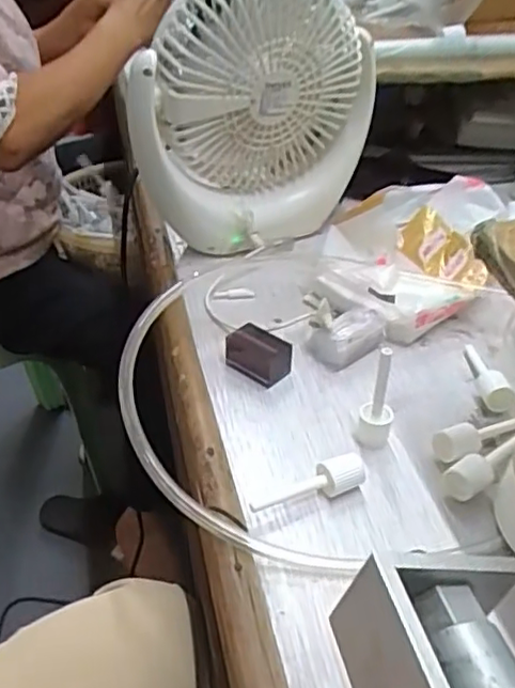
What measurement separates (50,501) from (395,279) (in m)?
0.948

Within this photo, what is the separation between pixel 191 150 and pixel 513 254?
304mm

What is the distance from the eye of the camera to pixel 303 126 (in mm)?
533

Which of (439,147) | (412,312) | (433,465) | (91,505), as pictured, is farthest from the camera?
(91,505)

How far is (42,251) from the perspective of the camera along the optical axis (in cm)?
91.9

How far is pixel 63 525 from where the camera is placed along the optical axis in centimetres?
118.0

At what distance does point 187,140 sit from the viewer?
517 mm

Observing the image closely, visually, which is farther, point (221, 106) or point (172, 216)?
point (172, 216)

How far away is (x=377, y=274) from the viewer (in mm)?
455

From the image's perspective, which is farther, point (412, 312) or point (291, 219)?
point (291, 219)

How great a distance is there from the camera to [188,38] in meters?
0.463

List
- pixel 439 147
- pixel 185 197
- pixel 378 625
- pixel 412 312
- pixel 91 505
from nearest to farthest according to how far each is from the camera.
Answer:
1. pixel 378 625
2. pixel 412 312
3. pixel 185 197
4. pixel 439 147
5. pixel 91 505

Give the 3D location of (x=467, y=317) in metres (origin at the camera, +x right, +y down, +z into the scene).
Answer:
(0.154, -0.019, 0.490)

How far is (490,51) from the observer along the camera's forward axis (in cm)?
60.7

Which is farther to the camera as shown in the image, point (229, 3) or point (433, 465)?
point (229, 3)

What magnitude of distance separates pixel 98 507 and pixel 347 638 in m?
1.024

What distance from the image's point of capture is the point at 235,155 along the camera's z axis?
0.530 meters

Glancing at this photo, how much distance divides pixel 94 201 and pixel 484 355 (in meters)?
0.702

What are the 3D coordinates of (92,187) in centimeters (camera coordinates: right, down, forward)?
(-26.9, -25.5, 106.5)

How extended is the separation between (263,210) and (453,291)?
0.177 metres

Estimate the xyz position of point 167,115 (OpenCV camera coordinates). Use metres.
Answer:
(-0.068, -0.172, 0.495)

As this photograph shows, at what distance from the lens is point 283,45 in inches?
18.67
